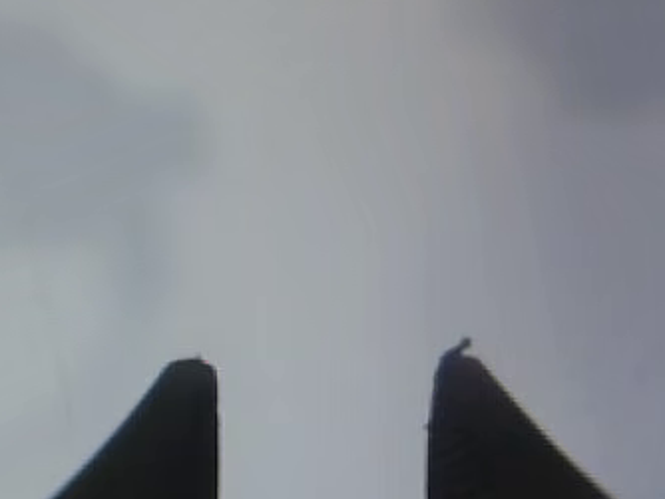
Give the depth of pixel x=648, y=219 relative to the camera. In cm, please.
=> 30.5 cm
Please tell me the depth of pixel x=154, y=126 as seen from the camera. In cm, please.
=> 29.0 cm
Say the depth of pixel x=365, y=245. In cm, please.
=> 29.7 cm
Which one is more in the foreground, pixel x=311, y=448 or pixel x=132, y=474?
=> pixel x=132, y=474
